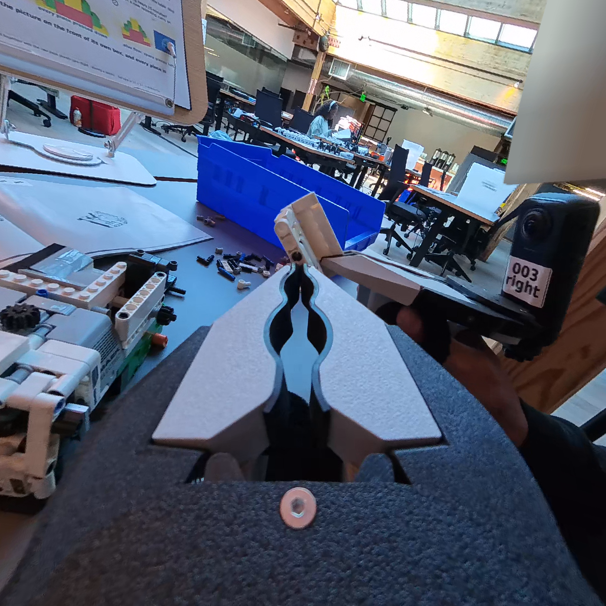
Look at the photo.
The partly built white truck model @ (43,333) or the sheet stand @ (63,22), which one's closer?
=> The partly built white truck model.
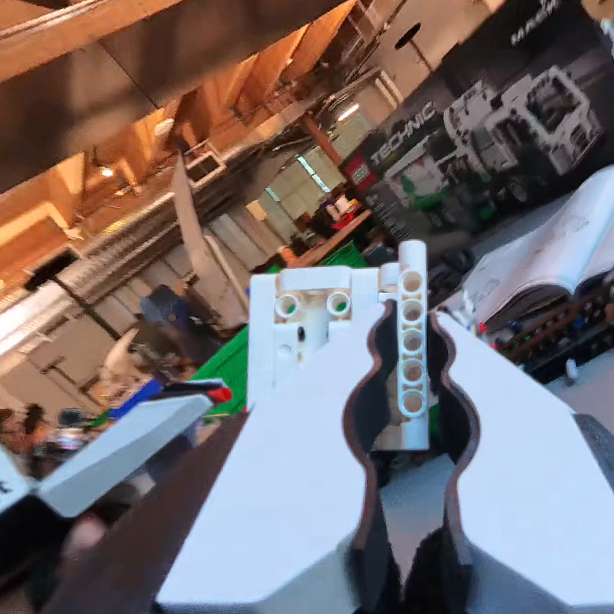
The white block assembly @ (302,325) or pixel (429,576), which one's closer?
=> The white block assembly @ (302,325).
